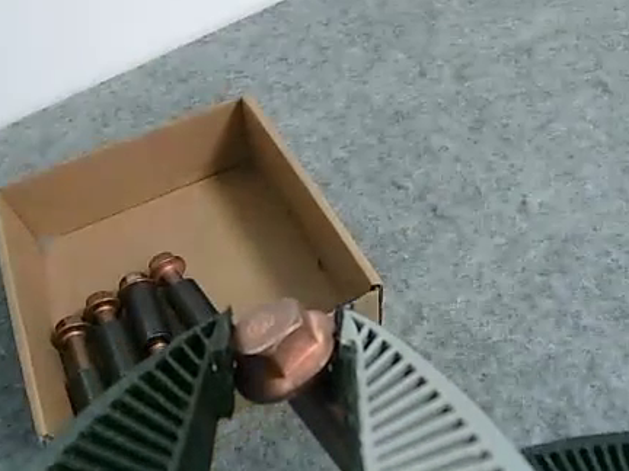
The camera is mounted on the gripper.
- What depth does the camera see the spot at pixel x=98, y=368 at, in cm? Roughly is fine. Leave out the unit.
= 31
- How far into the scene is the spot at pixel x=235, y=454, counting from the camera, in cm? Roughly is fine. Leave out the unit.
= 29
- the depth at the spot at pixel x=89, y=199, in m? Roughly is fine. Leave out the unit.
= 0.37
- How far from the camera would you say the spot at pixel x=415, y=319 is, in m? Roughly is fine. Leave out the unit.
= 0.33
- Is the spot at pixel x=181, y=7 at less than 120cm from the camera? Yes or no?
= yes
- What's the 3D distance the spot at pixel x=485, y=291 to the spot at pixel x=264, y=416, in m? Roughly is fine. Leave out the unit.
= 0.13
